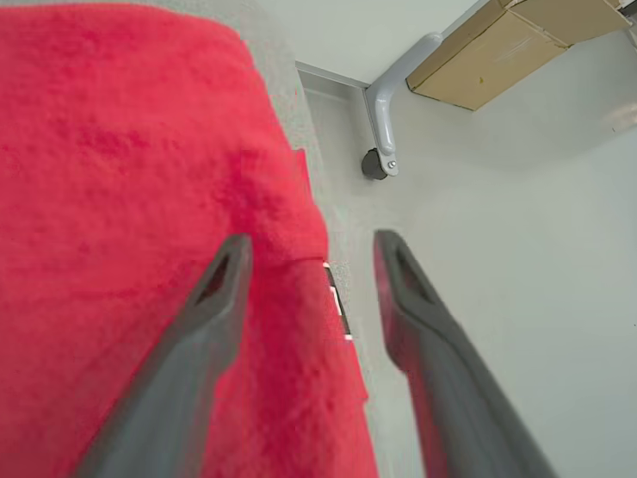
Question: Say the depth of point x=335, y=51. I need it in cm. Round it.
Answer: Roughly 79 cm.

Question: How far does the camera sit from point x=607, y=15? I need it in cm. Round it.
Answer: 102 cm.

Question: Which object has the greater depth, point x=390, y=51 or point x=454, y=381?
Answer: I think point x=390, y=51.

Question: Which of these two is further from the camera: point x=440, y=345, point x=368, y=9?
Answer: Point x=368, y=9.

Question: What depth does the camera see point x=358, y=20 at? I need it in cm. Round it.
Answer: The depth is 72 cm.

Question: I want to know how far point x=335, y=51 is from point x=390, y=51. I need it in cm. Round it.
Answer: It's about 12 cm.

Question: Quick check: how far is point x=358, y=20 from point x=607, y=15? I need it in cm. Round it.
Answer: Just about 72 cm.

